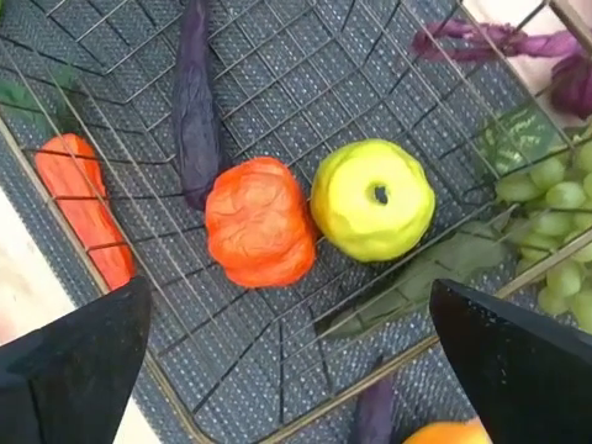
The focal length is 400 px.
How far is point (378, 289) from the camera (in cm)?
27.6
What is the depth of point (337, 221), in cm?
22.1
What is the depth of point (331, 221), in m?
0.223
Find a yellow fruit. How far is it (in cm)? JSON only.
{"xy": [374, 195], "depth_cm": 21.7}
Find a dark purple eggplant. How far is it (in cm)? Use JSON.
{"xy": [374, 418], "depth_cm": 25.8}
